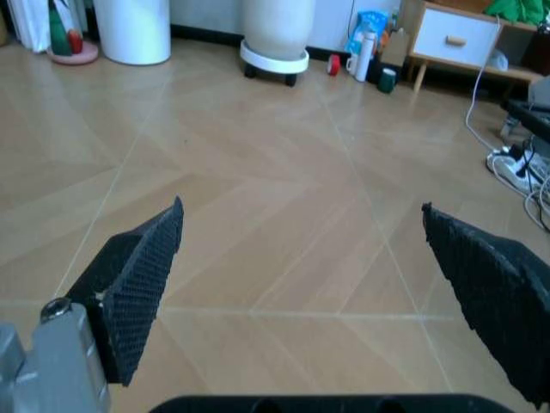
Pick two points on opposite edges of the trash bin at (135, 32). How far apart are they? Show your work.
Real size ~ 33.0 cm
Endpoints: (100, 32), (169, 32)
Apparent size = 169 - 100 = 69 px
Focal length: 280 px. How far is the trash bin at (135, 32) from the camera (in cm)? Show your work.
Depth = focal length * real size / apparent size = 280 * 33.0 / 69 = 133.9 cm
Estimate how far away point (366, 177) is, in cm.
104.5
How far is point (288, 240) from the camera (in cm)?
77.0
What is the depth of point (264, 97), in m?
1.388
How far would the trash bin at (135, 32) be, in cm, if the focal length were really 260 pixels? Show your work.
Depth = focal length * real size / apparent size = 260 * 33.0 / 69 = 124.3 cm
